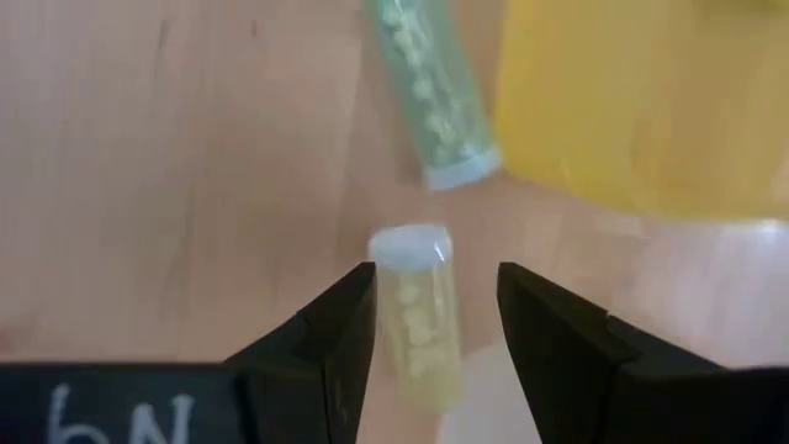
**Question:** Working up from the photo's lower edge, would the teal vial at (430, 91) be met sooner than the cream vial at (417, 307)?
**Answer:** no

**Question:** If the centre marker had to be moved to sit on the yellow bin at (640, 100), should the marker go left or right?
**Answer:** right

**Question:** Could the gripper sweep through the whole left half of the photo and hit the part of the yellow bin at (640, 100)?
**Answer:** no

